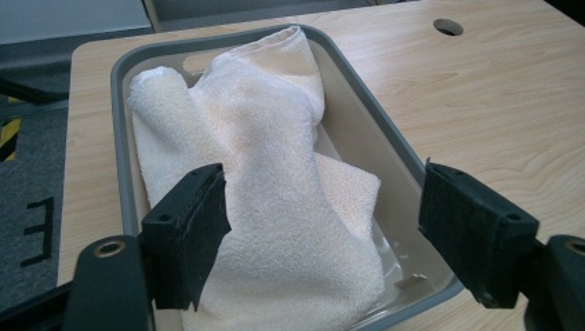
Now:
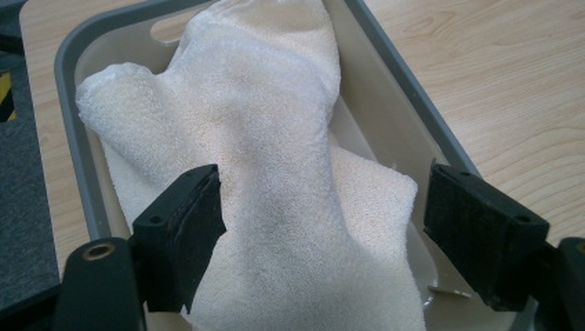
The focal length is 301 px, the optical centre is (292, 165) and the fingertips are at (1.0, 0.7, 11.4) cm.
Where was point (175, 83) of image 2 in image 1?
[199, 95]
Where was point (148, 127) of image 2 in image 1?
[181, 107]
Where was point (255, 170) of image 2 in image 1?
[255, 155]
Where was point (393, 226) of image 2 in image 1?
[361, 210]
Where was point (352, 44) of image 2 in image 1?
[334, 86]
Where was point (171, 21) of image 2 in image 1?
[199, 58]
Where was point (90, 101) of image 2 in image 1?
[142, 86]
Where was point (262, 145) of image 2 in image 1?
[263, 136]
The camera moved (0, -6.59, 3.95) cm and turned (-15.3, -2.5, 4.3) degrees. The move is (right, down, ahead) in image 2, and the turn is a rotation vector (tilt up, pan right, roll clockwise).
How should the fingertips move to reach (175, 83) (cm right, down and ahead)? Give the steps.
In image 1: (199, 95)
Lens distortion: small
Corrected for the turn = (199, 95) rotated by (15.3, 2.5, -4.3) degrees = (196, 12)
Disparity in y = 12 - 83 = -71 px
Pixels from centre = 12 - 165 = -153 px
Depth = (focal length * move down - pixels from centre * move ahead) / disparity = (301 * (-6.59) - (-153) * 3.95) / (-71) = (-1983.59 - (-604.35)) / (-71) = -1379.24 / (-71) = 19.4 cm
Right of the camera = (x - centre x) * depth / focal length = (175 - 292) * 19.4 / 301 = -7.5 cm
Down from the camera = (y - centre y) * depth / focal length = (83 - 165) * 19.4 / 301 = -5.3 cm
From the fingertips = (right, down, depth) - fingertips = (-7.5, -5.3, 19.4) - (1.0, 0.7, 11.4) = (-8.5, -6.0, 8.0) cm
Between the fingers? no
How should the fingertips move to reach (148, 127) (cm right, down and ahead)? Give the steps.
In image 1: (181, 107)
Lens distortion: small
Corrected for the turn = (181, 107) rotated by (15.3, 2.5, -4.3) degrees = (179, 28)
Disparity in y = 28 - 127 = -99 px
Pixels from centre = 28 - 165 = -137 px
Depth = (focal length * move down - pixels from centre * move ahead) / disparity = (301 * (-6.59) - (-137) * 3.95) / (-99) = (-1983.59 - (-541.15)) / (-99) = -1442.44 / (-99) = 14.6 cm
Right of the camera = (x - centre x) * depth / focal length = (148 - 292) * 14.6 / 301 = -7.0 cm
Down from the camera = (y - centre y) * depth / focal length = (127 - 165) * 14.6 / 301 = -1.8 cm
From the fingertips = (right, down, depth) - fingertips = (-7.0, -1.8, 14.6) - (1.0, 0.7, 11.4) = (-8.0, -2.5, 3.2) cm
Between the fingers? no
